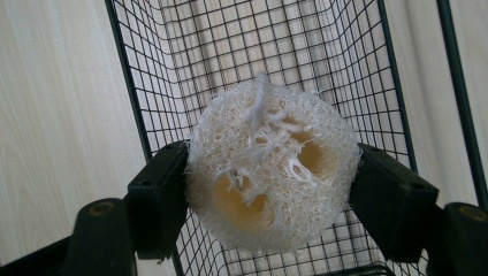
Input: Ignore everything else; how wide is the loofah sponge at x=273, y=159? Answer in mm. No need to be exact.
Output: 51 mm
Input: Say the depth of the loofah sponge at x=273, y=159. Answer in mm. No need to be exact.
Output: 69 mm
